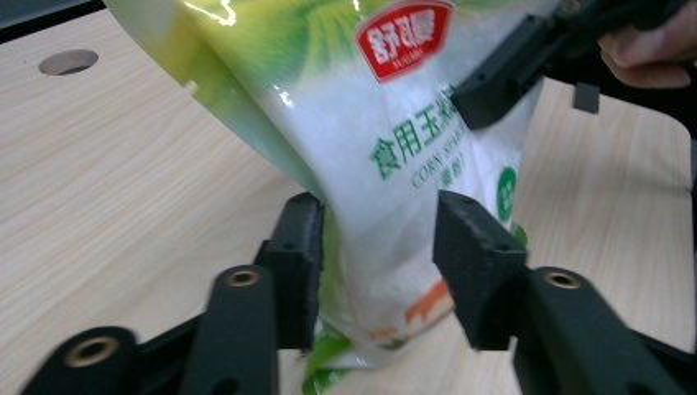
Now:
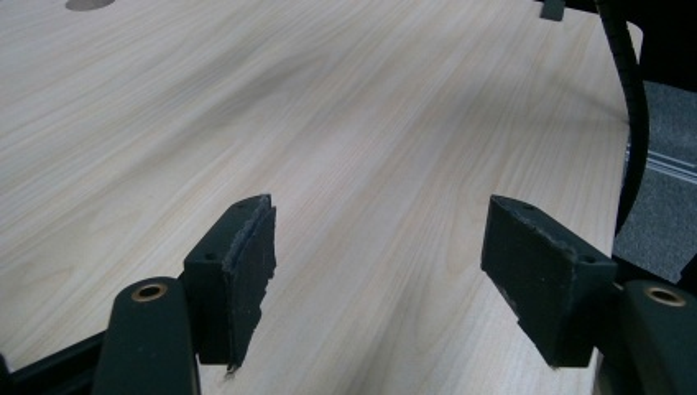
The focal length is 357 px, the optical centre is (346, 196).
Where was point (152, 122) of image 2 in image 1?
[115, 250]
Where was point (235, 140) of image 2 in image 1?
hidden
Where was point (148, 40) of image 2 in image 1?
[126, 122]
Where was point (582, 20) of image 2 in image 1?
[622, 112]
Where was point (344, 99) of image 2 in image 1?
hidden
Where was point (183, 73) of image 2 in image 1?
[161, 174]
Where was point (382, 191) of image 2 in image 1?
[396, 380]
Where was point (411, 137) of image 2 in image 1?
hidden
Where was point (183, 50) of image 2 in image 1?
[164, 138]
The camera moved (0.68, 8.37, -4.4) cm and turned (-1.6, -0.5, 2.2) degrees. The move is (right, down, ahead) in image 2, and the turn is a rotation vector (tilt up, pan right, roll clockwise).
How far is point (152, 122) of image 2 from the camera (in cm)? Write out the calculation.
Match in image 1: (115, 250)
Lens distortion: small
Corrected for the turn = (115, 250) rotated by (1.6, 0.5, -2.2) degrees = (122, 248)
Shift in y = 248 − 122 = 126 px
Pixels from centre = 248 − 196 = 52 px
Depth = (focal length × move down − pixels from centre × move ahead) ÷ shift = (357 × 8.37 − 52 × (-4.4)) ÷ 126 = (2988.09 − (-228.8)) ÷ 126 = 3216.89 ÷ 126 = 25.5 cm
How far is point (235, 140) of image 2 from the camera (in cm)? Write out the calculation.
Match in image 1: hidden, so can't triangulate
Depth by eye ≈ 24.0 cm
